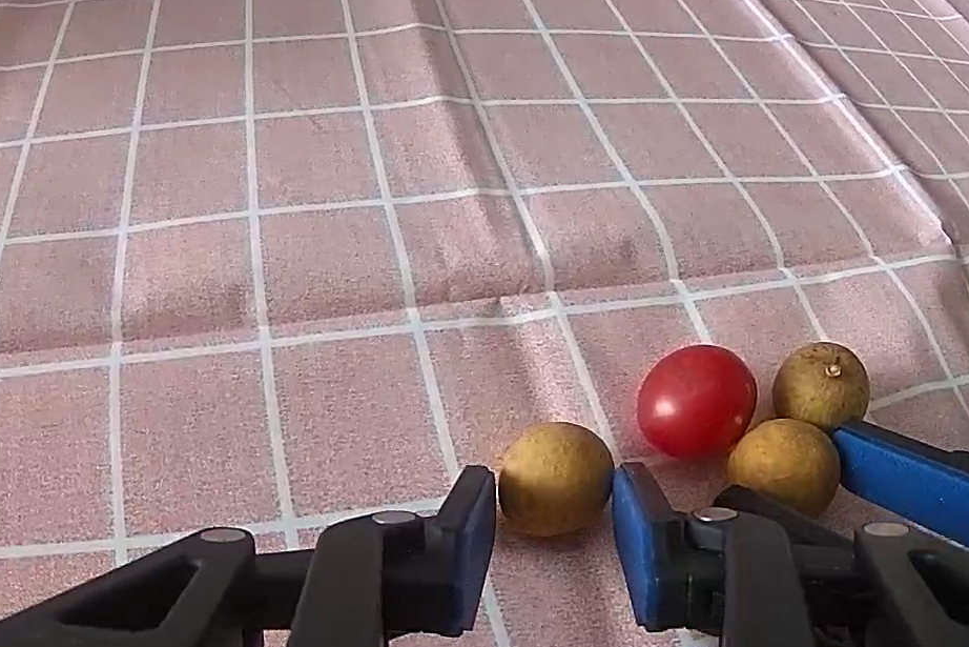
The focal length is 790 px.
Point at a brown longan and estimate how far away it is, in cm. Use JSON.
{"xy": [556, 479], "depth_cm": 15.3}
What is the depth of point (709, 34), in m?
0.33
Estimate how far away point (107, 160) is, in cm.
20.7
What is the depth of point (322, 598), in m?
0.08
